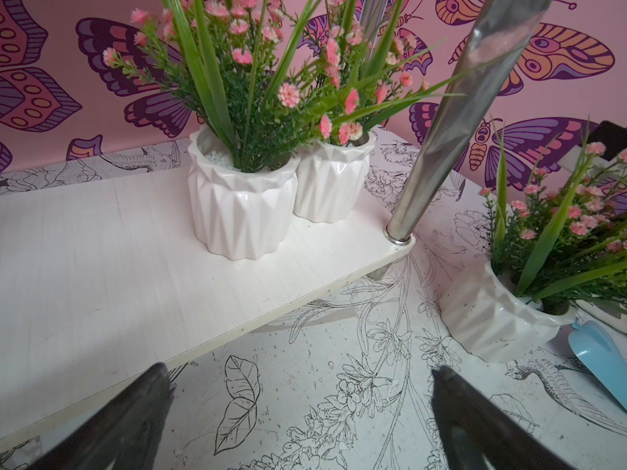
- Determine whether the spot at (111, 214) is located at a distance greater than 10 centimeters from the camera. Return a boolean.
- true
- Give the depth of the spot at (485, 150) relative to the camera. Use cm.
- Around 54.8 centimeters.
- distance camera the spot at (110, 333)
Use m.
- It's about 0.166 meters away.
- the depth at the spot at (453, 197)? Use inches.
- Close to 19.8 inches.
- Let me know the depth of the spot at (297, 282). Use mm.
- Its depth is about 224 millimeters.
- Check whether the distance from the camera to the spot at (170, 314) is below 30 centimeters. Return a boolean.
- true
